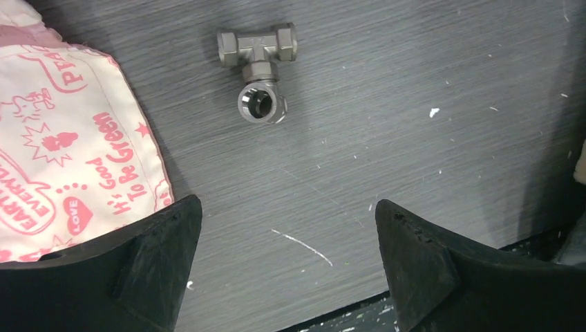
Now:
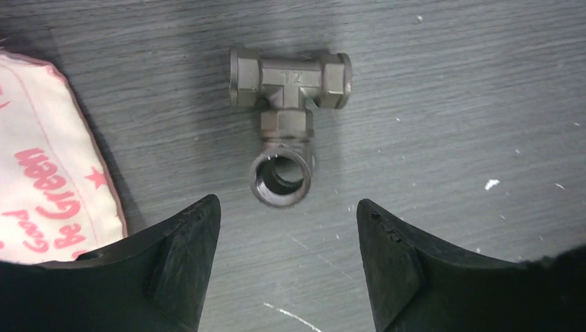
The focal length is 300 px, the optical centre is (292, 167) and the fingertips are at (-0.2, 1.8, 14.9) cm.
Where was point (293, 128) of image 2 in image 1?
[263, 72]
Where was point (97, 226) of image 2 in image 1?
[145, 166]
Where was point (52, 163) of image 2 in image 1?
[114, 122]
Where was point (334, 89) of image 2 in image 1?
[286, 45]
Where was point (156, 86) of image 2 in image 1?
[173, 63]
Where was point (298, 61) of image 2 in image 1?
[261, 31]
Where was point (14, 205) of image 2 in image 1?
[92, 155]
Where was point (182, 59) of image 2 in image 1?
[188, 43]
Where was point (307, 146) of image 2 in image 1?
[275, 85]
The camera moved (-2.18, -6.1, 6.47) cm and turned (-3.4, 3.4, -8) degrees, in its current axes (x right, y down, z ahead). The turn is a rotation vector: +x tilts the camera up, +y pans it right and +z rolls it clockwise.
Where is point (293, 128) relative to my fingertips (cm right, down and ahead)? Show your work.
Match in image 1: (263, 72)
Lens distortion: small
Without the rotation = (263, 72) rotated by (3.4, -3.4, 8) degrees = (259, 47)
Shift in y = 47 - 128 = -81 px
Pixels from centre = 47 - 167 = -120 px
Depth = (focal length * move down - pixels from centre * move ahead) / shift = (300 * (-6.1) - (-120) * 6.47) / (-81) = (-1830 - (-776.4)) / (-81) = -1053.6 / (-81) = 13.0 cm
Right of the camera = (x - centre x) * depth / focal length = (293 - 292) * 13.0 / 300 = 0.0 cm
Down from the camera = (y - centre y) * depth / focal length = (128 - 167) * 13.0 / 300 = -1.7 cm
Offset = (right, down, depth) - fingertips = (0.0, -1.7, 13.0) - (-0.2, 1.8, 14.9) = (0.2, -3.5, -1.9) cm
Between the fingers? no
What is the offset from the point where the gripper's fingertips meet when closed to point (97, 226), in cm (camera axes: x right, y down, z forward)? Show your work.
Match in image 1: (145, 166)
Lens distortion: small
Without the rotation = (145, 166) rotated by (3.4, -3.4, 8) degrees = (125, 125)
Shift in y = 125 - 226 = -101 px
Pixels from centre = 125 - 167 = -42 px
Depth = (focal length * move down - pixels from centre * move ahead) / shift = (300 * (-6.1) - (-42) * 6.47) / (-101) = (-1830 - (-271.74)) / (-101) = -1558.26 / (-101) = 15.4 cm
Right of the camera ~ -10.2 cm
Down from the camera ~ 3.0 cm
Offset = (right, down, depth) - fingertips = (-10.2, 3.0, 15.4) - (-0.2, 1.8, 14.9) = (-10.0, 1.2, 0.5) cm
Between the fingers? no
